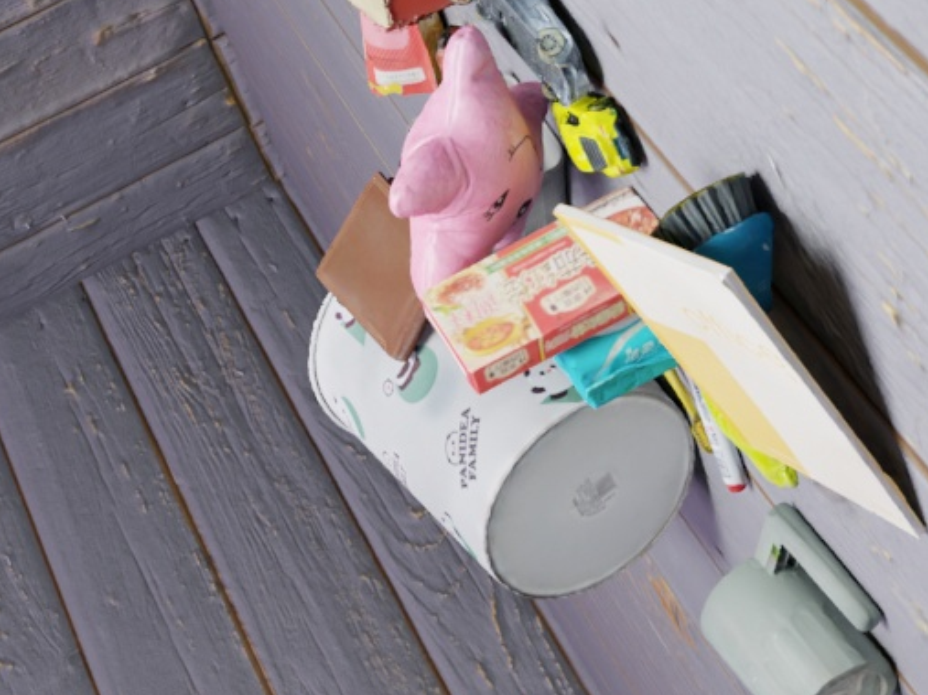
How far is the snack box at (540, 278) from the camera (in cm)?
103.1
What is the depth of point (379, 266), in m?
1.26
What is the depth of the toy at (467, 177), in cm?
108.2
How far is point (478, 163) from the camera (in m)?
1.19
